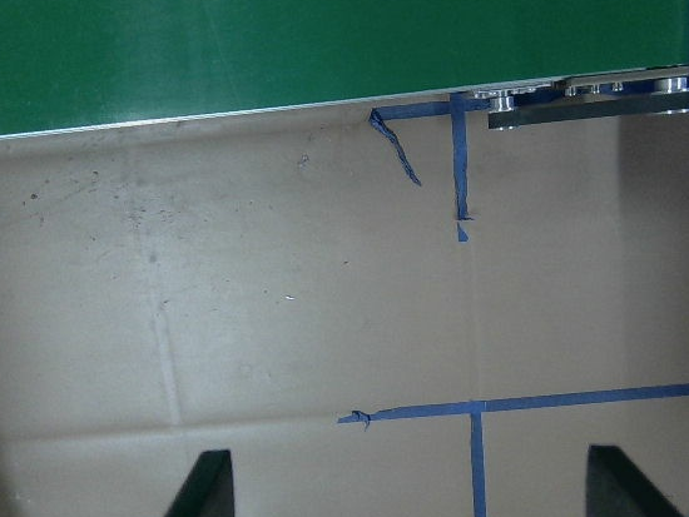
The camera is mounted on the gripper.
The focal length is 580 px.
How far off is the surface at (x=16, y=296) from whoever took this picture?
Answer:
47.7 centimeters.
Which has more distance from the camera: the surface at (x=85, y=447) or the surface at (x=583, y=169)?
Answer:
the surface at (x=85, y=447)
How far from the camera would you say the surface at (x=305, y=138) is?
Answer:
Maybe 43.9 centimeters.
Camera-to-surface at (x=48, y=368) range?
Answer:
The camera is 48.9 centimeters from the surface at (x=48, y=368).
Can you measure the surface at (x=48, y=368) to the surface at (x=305, y=138)?
Answer:
About 28.6 centimeters, straight-line.
